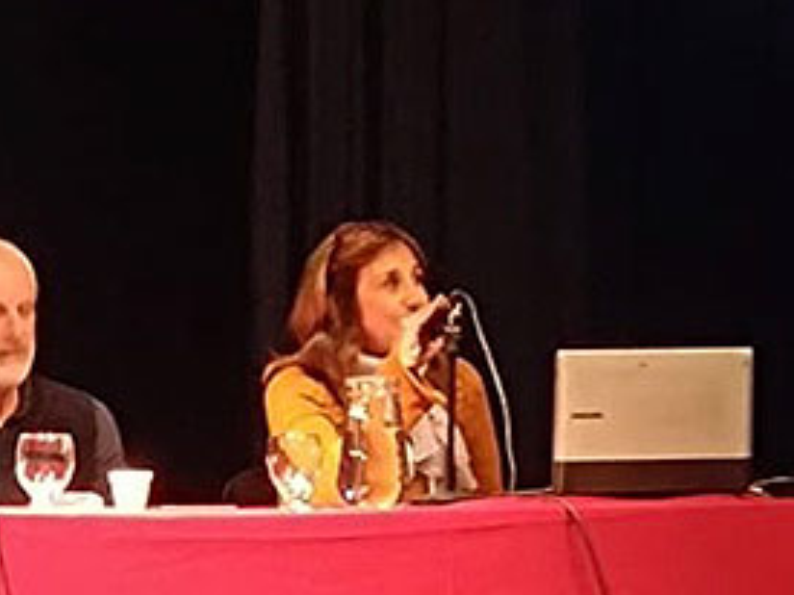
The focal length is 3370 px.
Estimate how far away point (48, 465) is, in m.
4.293
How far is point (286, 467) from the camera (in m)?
4.410
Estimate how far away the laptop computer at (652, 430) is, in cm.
441.4
